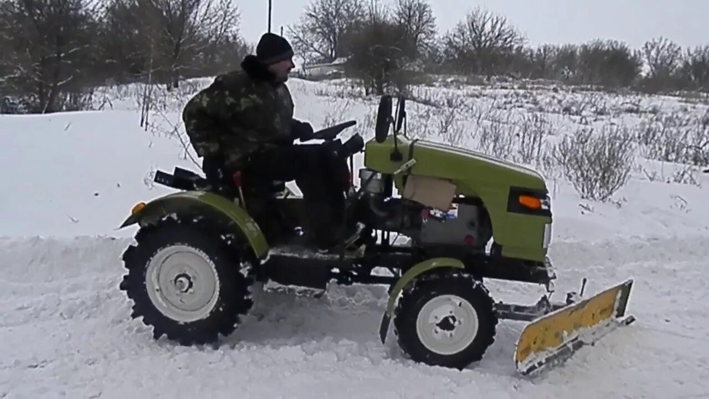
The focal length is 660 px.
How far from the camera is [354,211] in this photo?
3969mm

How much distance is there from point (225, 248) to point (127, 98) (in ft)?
45.8

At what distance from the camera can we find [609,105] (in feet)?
66.0

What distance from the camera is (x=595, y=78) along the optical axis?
104 ft

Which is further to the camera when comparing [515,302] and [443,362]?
[515,302]

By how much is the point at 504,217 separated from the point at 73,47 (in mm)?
15363

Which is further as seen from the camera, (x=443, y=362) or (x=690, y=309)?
(x=690, y=309)

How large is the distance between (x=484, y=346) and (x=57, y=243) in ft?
10.6

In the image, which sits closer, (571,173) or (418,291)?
(418,291)

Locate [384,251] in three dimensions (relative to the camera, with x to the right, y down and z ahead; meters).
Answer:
(0.19, 0.32, 4.03)

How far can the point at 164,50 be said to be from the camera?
1819 centimetres

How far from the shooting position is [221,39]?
21.8 meters

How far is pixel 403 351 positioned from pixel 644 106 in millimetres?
19163

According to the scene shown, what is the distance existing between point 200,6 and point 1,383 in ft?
59.0

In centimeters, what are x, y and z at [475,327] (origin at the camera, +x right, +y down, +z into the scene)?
(65, 69, 352)

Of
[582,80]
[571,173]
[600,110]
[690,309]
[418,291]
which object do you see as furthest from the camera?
[582,80]

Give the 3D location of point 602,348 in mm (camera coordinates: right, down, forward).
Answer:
(1463, 878, 3875)

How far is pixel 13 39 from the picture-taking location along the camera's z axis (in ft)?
50.9

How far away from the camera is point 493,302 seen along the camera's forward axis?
355 centimetres

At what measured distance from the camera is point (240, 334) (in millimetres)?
3898

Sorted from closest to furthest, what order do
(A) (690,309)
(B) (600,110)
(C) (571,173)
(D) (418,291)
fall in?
1. (D) (418,291)
2. (A) (690,309)
3. (C) (571,173)
4. (B) (600,110)

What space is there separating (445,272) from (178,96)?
12.7 m

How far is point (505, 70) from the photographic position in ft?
113
